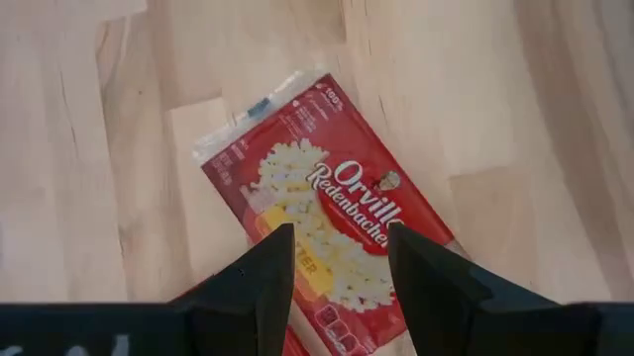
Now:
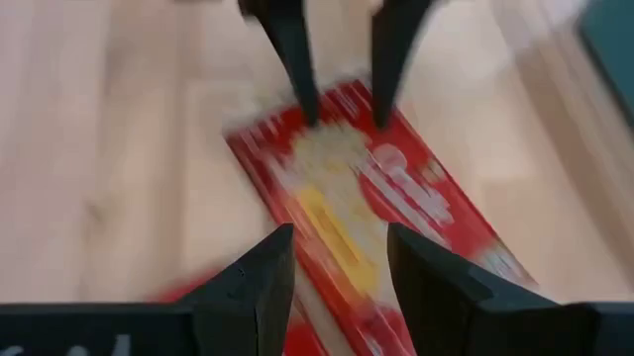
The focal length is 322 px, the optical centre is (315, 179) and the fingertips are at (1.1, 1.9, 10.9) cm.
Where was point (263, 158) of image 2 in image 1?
[234, 185]
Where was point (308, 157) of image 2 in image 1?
[272, 180]
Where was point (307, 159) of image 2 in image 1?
[272, 181]
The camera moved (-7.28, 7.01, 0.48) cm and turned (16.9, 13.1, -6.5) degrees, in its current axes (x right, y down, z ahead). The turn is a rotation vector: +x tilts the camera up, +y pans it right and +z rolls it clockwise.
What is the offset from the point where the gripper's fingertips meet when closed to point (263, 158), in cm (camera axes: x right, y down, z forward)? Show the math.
Same point in image 1: (234, 185)
Lens distortion: small
Corrected for the turn = (234, 185) rotated by (-16.9, -13.1, 6.5) degrees = (137, 273)
Shift in x = 137 - 263 = -126 px
Pixels from centre = 137 - 315 = -178 px
Depth = (focal length * move right - pixels from centre * move ahead) / shift = (322 * (-7.28) - (-178) * 0.48) / (-126) = (-2344.16 - (-85.44)) / (-126) = -2258.72 / (-126) = 17.9 cm
Right of the camera = (x - centre x) * depth / focal length = (263 - 315) * 17.9 / 322 = -2.9 cm
Down from the camera = (y - centre y) * depth / focal length = (158 - 179) * 17.9 / 322 = -1.2 cm
From the fingertips = (right, down, depth) - fingertips = (-2.9, -1.2, 17.9) - (1.1, 1.9, 10.9) = (-4.0, -3.1, 7.0) cm
Between the fingers? no
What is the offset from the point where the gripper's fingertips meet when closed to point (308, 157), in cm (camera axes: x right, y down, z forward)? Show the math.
Same point in image 1: (272, 180)
Lens distortion: small
Corrected for the turn = (272, 180) rotated by (-16.9, -13.1, 6.5) degrees = (183, 271)
Shift in x = 183 - 308 = -125 px
Pixels from centre = 183 - 315 = -132 px
Depth = (focal length * move right - pixels from centre * move ahead) / shift = (322 * (-7.28) - (-132) * 0.48) / (-125) = (-2344.16 - (-63.36)) / (-125) = -2280.8 / (-125) = 18.2 cm
Right of the camera = (x - centre x) * depth / focal length = (308 - 315) * 18.2 / 322 = -0.4 cm
Down from the camera = (y - centre y) * depth / focal length = (157 - 179) * 18.2 / 322 = -1.2 cm
From the fingertips = (right, down, depth) - fingertips = (-0.4, -1.2, 18.2) - (1.1, 1.9, 10.9) = (-1.5, -3.1, 7.3) cm
Between the fingers? no
